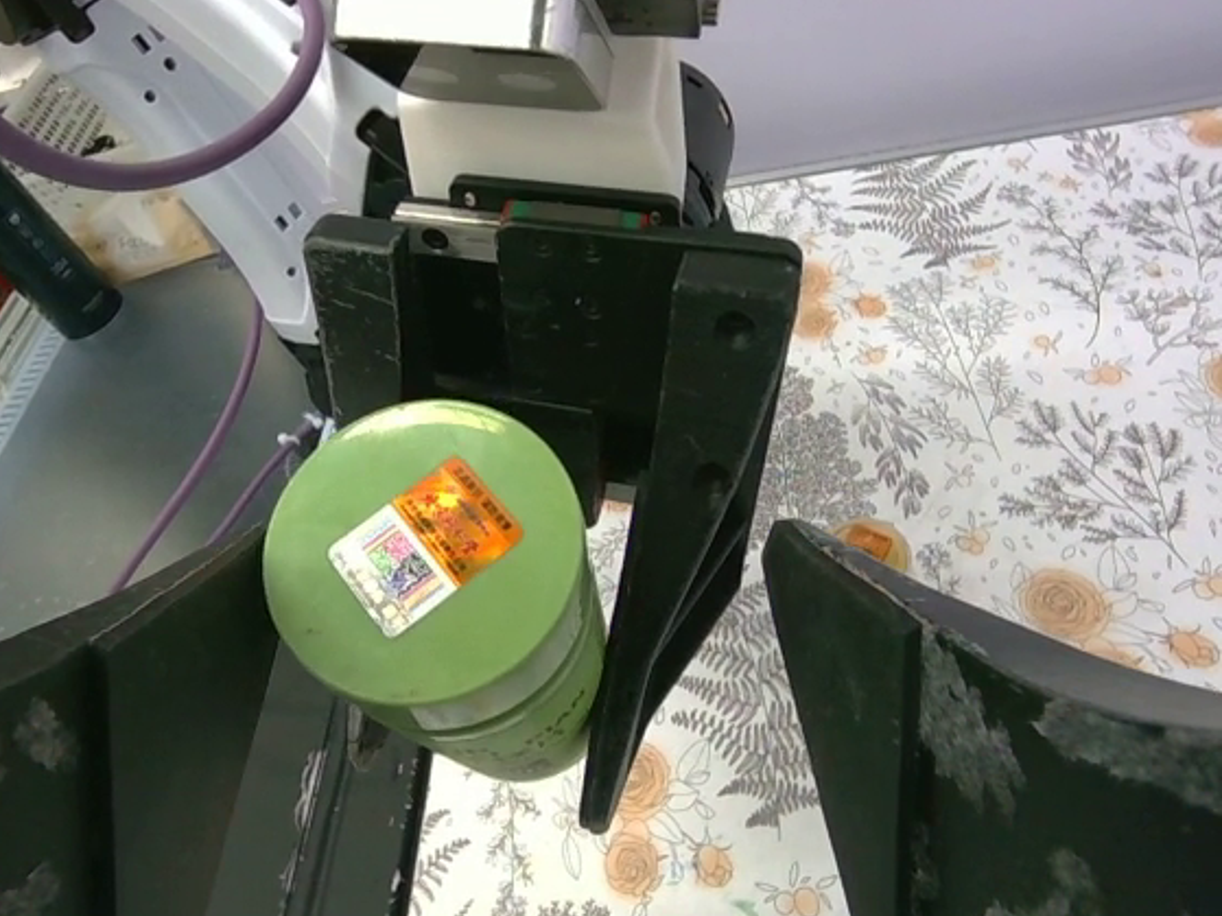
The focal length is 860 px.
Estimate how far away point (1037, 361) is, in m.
0.523
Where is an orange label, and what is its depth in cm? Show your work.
Position in the image: (451, 512)
Endpoints: (426, 546), (491, 493)
Apparent span = √((491 - 426)² + (546 - 493)²) = 84 px
Physical span ≈ 1.3 cm
Depth = focal length · physical span / apparent span = 860 · 1.3 / 84 = 13.3 cm
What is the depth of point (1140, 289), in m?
0.533
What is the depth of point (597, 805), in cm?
18.1
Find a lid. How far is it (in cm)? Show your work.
Position in the image: (398, 619)
Endpoints: (277, 626), (568, 480)
Apparent span = √((568 - 277)² + (626 - 480)²) = 326 px
Physical span ≈ 4.8 cm
Depth = focal length · physical span / apparent span = 860 · 4.8 / 326 = 12.7 cm
